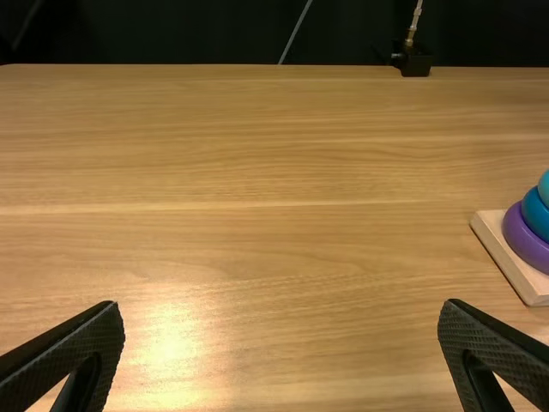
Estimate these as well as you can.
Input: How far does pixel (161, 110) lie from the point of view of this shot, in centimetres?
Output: About 44.1 cm.
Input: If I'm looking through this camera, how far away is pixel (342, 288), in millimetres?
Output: About 247 mm.
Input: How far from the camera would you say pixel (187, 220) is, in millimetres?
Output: About 295 mm.
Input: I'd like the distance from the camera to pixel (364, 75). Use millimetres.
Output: About 550 mm.
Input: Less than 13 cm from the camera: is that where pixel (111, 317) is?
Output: Yes.
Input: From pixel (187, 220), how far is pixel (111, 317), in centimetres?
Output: About 22.2 cm.
